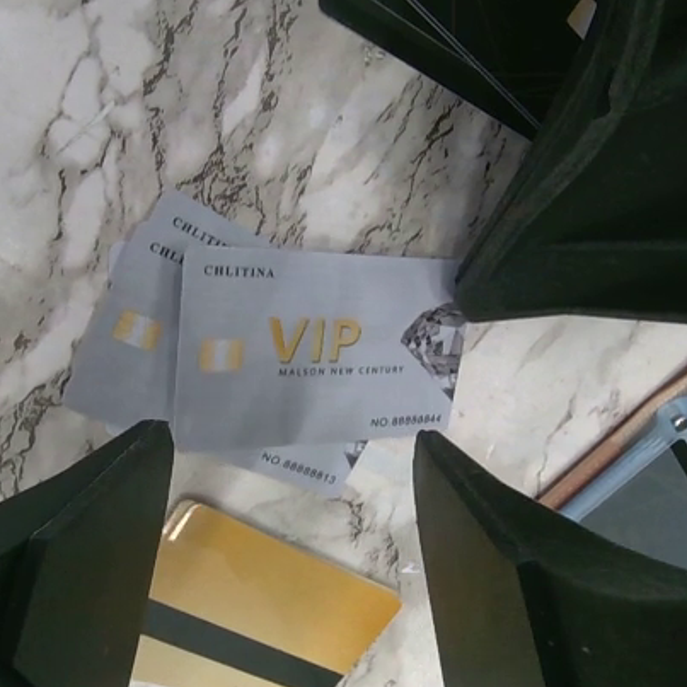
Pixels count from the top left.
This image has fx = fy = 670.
From the camera's view, to reach the silvery card seen at (304, 346), which way must the silvery-grey credit card seen at (123, 367) travel horizontally?
1. left
2. right
2
Given a maximum fingertip travel of 5 centimeters, is the gold card seen at (254, 623) out of reach of the gripper?
1. Yes
2. No
1
Picture-wise, is the silvery-grey credit card seen at (123, 367) up or down from the gold card seen at (254, 623)?
1. up
2. down
1
In this photo, would you say the silvery card seen at (304, 346) is down or up from the gold card seen at (254, 623)?
1. up
2. down
1
